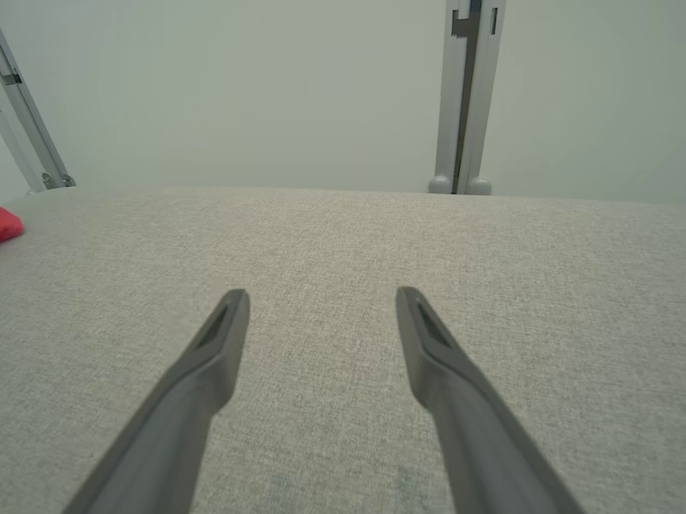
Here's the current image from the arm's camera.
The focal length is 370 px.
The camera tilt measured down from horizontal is 34 degrees.
